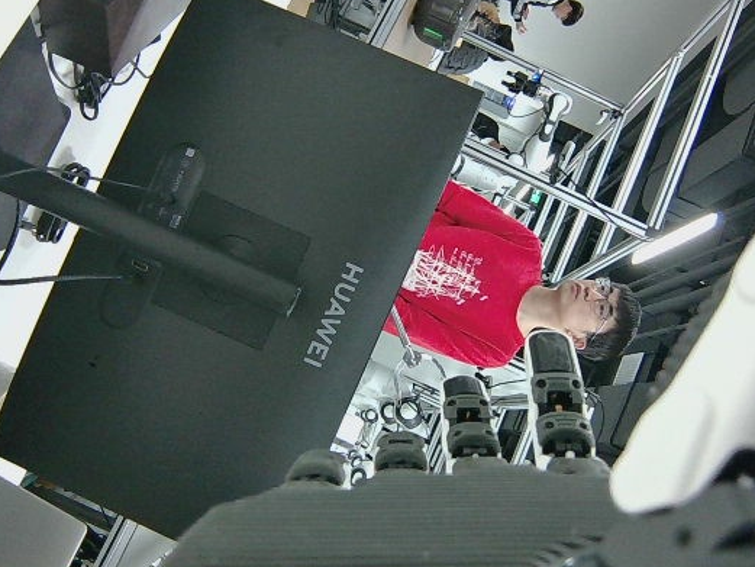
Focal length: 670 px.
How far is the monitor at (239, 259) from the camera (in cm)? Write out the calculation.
Actual span ≈ 52.0 cm
Edge pixels: (124, 515), (340, 35)
Span in pixels = √((340 - 124)² + (515 - 35)²) = 526 px
Distance = focal length × actual span / span in pixels = 670 × 52.0 / 526 = 66.2 cm
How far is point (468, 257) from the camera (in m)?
1.858
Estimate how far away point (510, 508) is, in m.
0.104
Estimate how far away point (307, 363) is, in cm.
65.2
